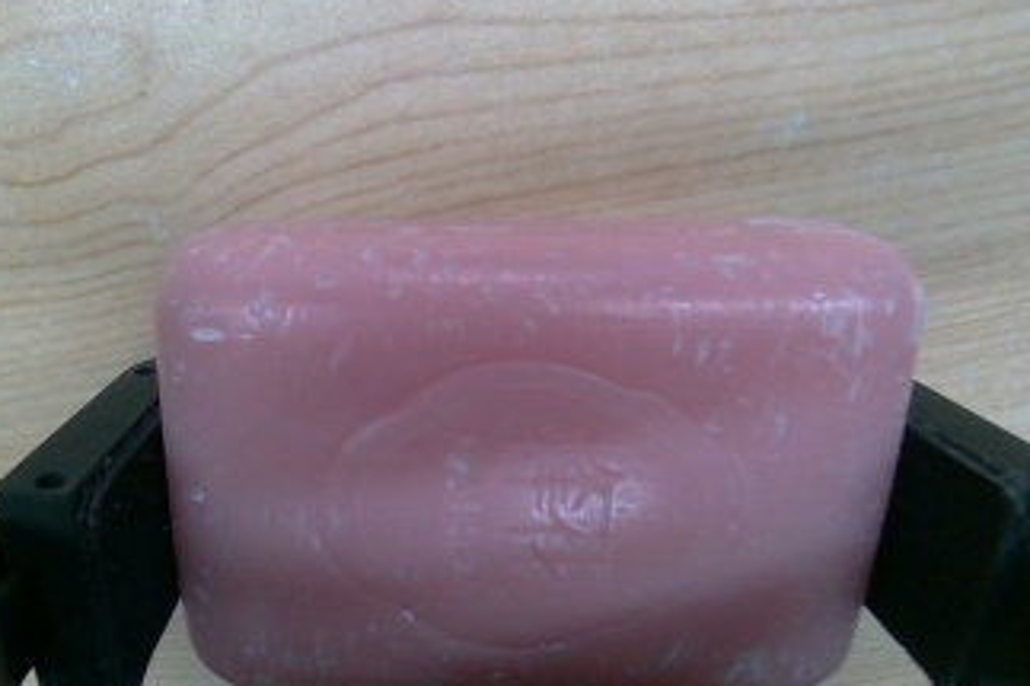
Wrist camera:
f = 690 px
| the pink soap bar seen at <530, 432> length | 7 centimetres. |
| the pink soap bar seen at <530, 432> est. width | 5 centimetres. |
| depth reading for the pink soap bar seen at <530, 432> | 6 centimetres. |
